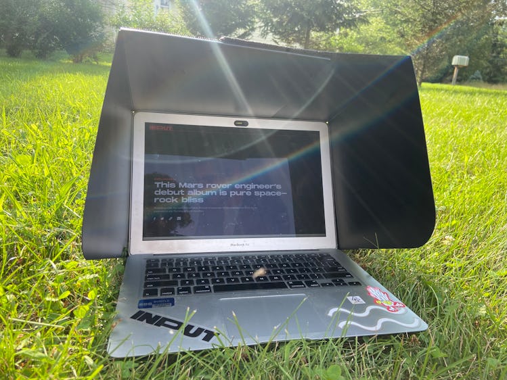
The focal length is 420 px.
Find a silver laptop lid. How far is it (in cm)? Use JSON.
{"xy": [229, 185], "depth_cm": 62.3}
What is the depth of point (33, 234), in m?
0.574
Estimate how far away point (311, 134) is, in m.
0.668
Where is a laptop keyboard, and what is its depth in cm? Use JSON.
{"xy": [242, 273], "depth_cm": 53.3}
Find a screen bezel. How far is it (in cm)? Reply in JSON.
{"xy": [224, 242], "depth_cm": 59.6}
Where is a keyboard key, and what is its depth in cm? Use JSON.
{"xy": [249, 287], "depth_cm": 50.6}
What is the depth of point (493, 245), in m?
0.697
